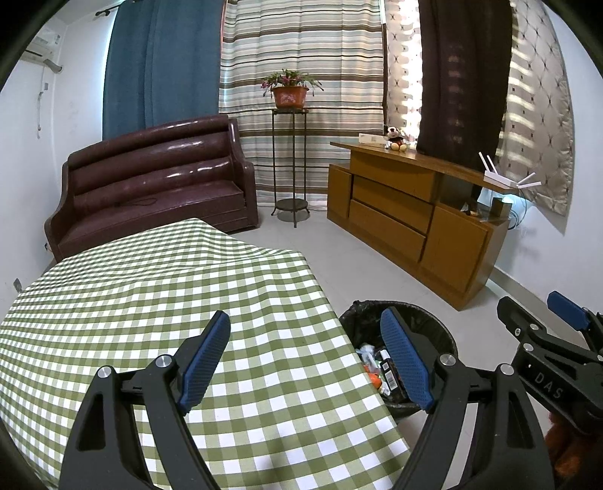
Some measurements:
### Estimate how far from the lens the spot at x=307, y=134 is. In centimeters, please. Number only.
184.8

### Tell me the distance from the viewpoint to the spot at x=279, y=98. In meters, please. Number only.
1.437

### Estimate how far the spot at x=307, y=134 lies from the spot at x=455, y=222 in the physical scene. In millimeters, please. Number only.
1463

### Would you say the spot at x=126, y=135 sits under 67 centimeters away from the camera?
No

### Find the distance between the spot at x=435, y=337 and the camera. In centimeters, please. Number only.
36.0

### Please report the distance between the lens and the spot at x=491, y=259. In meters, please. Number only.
0.964

